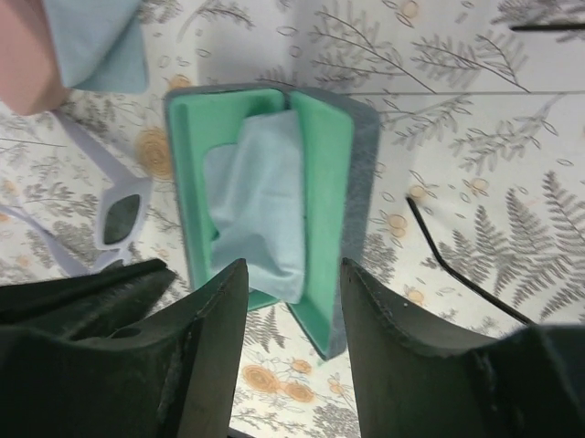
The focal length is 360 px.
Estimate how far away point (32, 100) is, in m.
0.24
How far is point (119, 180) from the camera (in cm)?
25.7
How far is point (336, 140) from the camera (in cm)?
17.2
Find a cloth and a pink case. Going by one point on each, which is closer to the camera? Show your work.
Cloth: at (254, 175), depth ≈ 20.9 cm
Pink case: at (31, 88), depth ≈ 23.7 cm
Compare the depths: 20.9 < 23.7
Answer: cloth
